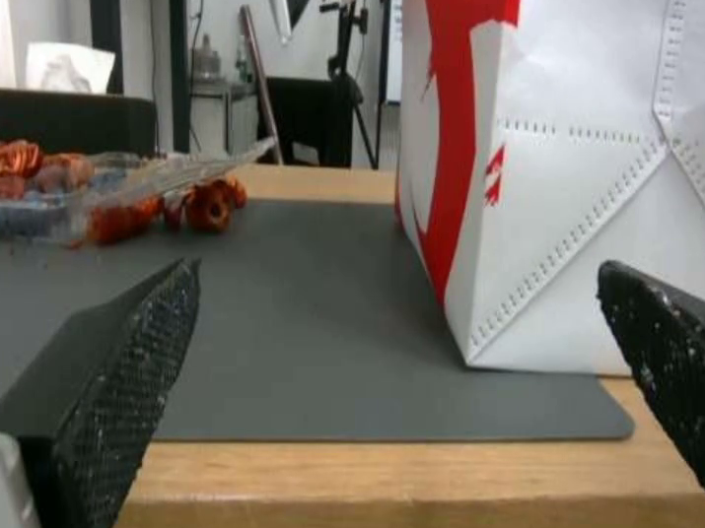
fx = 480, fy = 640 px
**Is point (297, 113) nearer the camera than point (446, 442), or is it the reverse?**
point (446, 442)

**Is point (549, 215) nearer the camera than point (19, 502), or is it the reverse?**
point (19, 502)

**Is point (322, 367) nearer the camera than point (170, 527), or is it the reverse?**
point (170, 527)

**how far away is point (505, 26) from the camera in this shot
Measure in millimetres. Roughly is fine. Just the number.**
223

